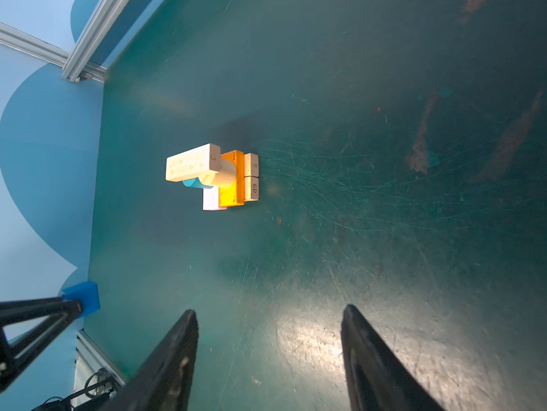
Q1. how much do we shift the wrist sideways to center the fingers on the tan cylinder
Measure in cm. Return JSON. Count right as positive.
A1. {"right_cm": -4.0}

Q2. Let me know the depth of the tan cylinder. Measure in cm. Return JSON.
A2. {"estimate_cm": 24.2}

